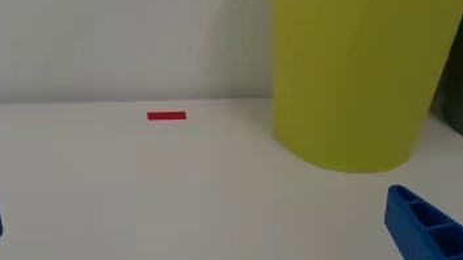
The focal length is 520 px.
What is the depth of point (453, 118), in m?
0.61
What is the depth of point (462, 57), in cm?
58.0
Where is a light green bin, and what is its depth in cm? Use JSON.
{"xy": [369, 38], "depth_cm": 44.7}
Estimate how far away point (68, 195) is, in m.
0.47
